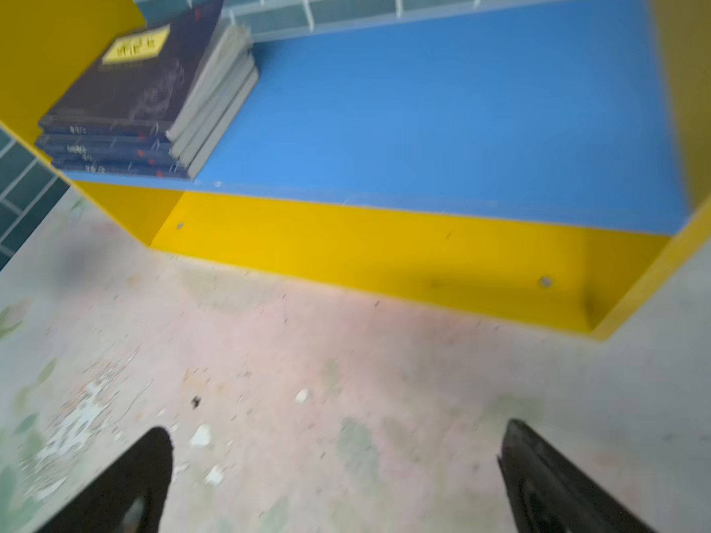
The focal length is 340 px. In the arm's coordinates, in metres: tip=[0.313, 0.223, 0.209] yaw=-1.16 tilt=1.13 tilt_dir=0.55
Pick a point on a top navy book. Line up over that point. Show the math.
Top navy book: at (129, 93)
Spot straight below the gripper: (403, 487)
Gap right in the picture ≈ -0.185 m
Gap up in the picture ≈ 0.259 m
Picture right, in the arm's axes = (cos(yaw), sin(yaw)) = (cos(-1.16), sin(-1.16)) = (0.399, -0.917)
Picture up, in the arm's axes = (-sin(yaw), cos(yaw)) = (0.917, 0.399)
Move = gap right · picture right + gap up · picture up = -0.185 · (0.399, -0.917) + 0.259 · (0.917, 0.399) = (0.164, 0.273) m
Target = tip + move = (0.313, 0.223) + (0.164, 0.273) = (0.477, 0.496) m
Distance to move = √(0.164² + 0.273²) = 0.318 m
Lined up before moving (within 0.02 m)? 0.318 ≥ 0.02, so no
